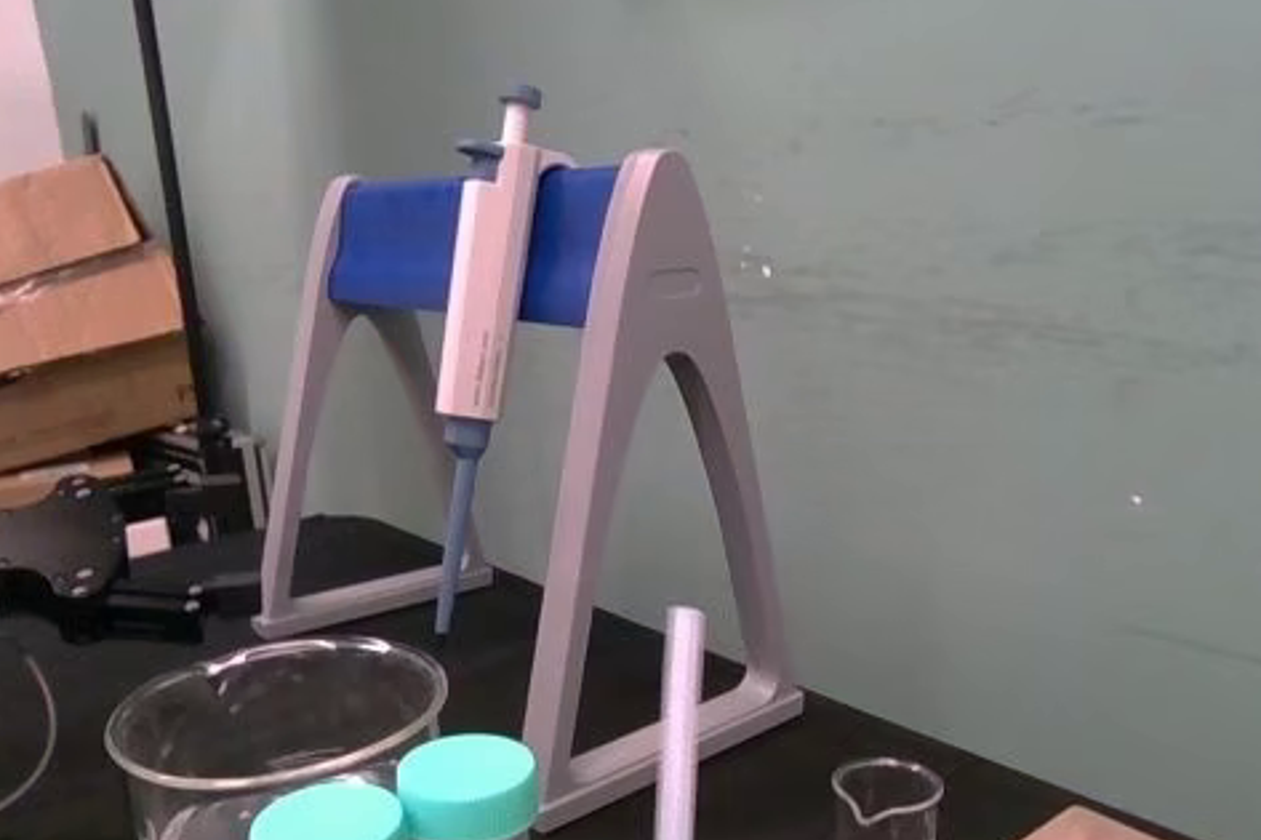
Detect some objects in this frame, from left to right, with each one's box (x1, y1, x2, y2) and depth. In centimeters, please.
- pipette stand: [256, 149, 802, 829], 41.0 cm
- white pipette: [435, 85, 568, 635], 44.8 cm

